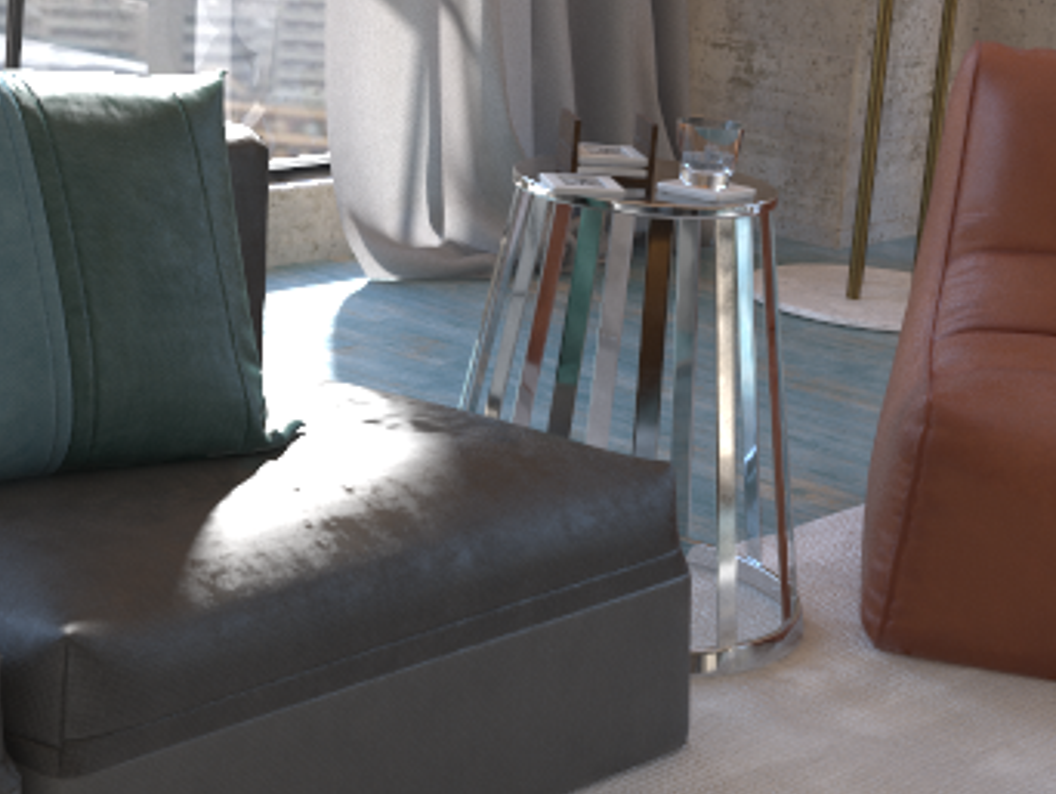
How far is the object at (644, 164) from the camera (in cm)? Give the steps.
Opposite edges: (538, 176), (750, 185)
Physical span ≈ 28.3 cm
Apparent span = sqrt((750 - 538)^2 + (185 - 176)^2) = 212 px
Focal length ≈ 2740 px
Depth = focal length * physical span / apparent span = 2740 * 28.3 / 212 = 365.8 cm
